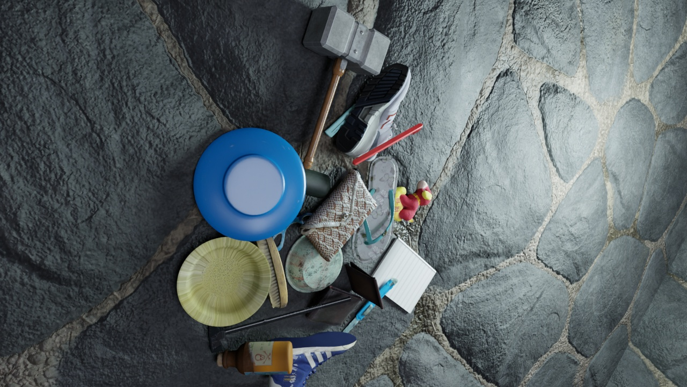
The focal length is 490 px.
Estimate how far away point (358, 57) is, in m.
0.983
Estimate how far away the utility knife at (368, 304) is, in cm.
129.0
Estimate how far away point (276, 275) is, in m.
1.037
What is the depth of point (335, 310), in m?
1.178
